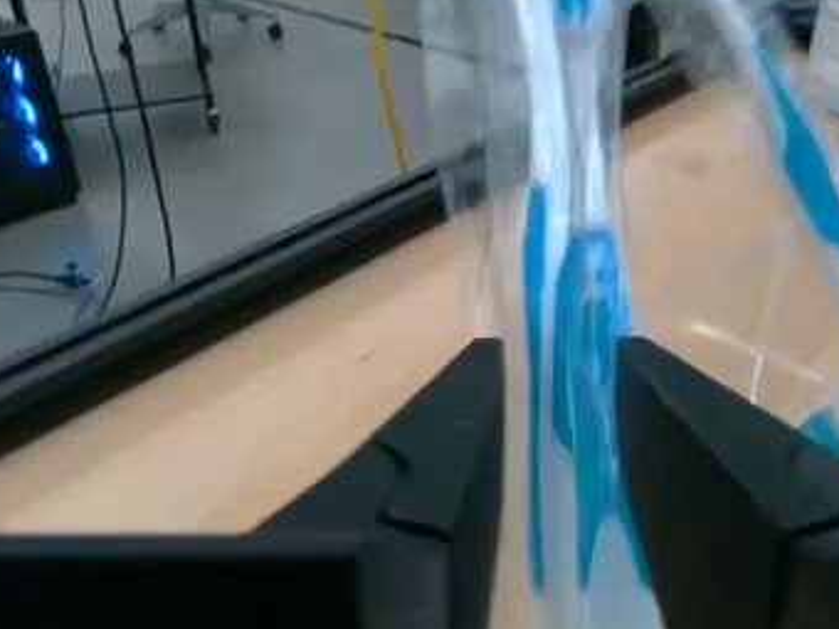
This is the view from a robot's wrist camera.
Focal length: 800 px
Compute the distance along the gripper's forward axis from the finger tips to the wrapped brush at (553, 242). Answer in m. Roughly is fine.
0.02 meters or so.
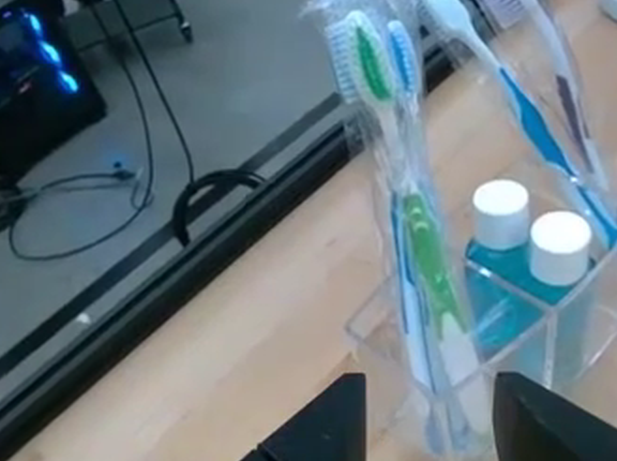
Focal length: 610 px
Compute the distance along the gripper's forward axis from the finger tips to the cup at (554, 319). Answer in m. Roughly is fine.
0.12 meters or so.
